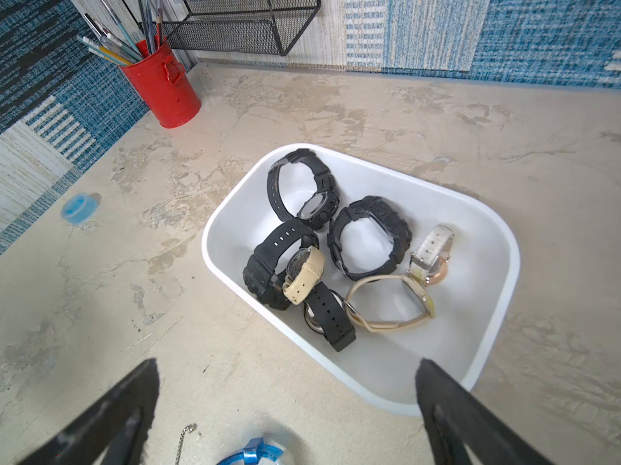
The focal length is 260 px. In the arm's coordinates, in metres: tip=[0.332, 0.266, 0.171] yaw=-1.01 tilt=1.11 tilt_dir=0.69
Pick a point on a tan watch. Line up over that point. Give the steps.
Tan watch: at (306, 264)
Where the gripper would land: (337, 411)
Offset right in the picture ≈ -0.010 m
Offset up in the picture ≈ 0.097 m
Picture right, in the arm's axes = (cos(yaw), sin(yaw)) = (cos(-1.01), sin(-1.01)) = (0.532, -0.847)
Picture up, in the arm's axes = (-sin(yaw), cos(yaw)) = (0.847, 0.532)
Move = offset right × picture right + offset up × picture up = -0.010 × (0.532, -0.847) + 0.097 × (0.847, 0.532) = (0.077, 0.060) m
Goal = tip + move = (0.332, 0.266) + (0.077, 0.060) = (0.409, 0.326) m
Length of the move = √(0.077² + 0.060²) = 0.098 m
Lined up already (within 0.02 m)? 0.098 ≥ 0.02, so no
